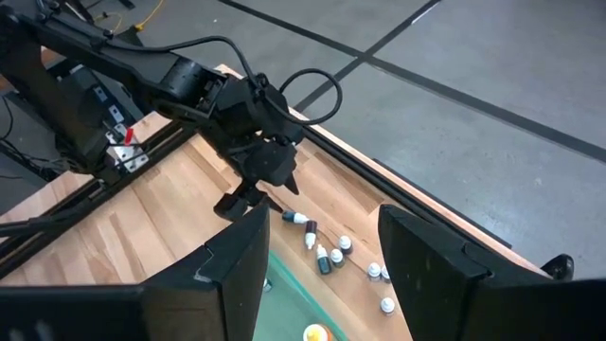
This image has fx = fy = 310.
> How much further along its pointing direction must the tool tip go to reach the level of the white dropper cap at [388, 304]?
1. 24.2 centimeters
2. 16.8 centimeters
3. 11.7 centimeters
1.
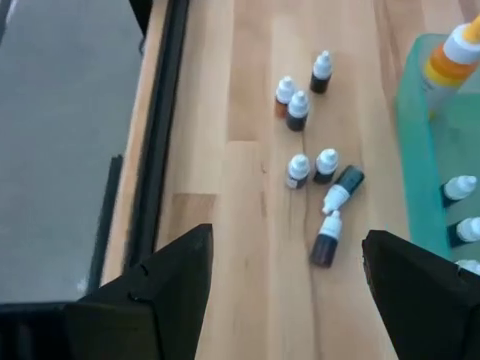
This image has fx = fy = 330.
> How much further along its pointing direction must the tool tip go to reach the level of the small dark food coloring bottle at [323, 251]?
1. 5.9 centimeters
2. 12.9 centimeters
2.
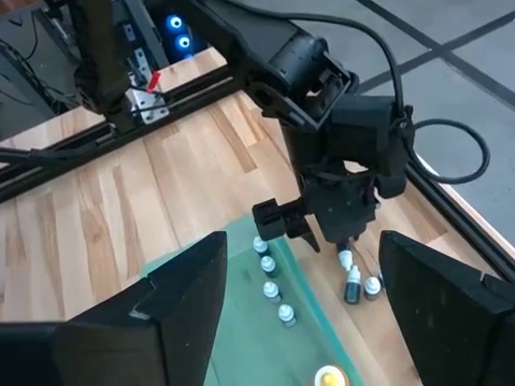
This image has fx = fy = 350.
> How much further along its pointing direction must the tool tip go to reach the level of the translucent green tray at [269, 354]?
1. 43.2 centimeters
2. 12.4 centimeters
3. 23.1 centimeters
3.
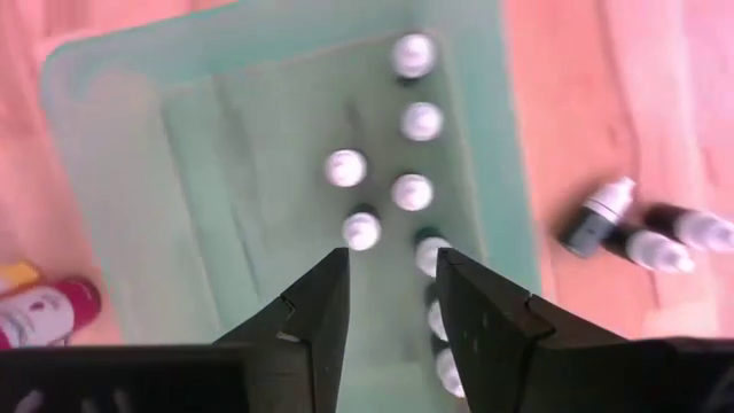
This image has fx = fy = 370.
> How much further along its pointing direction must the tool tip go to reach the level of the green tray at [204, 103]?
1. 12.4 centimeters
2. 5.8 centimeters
1.
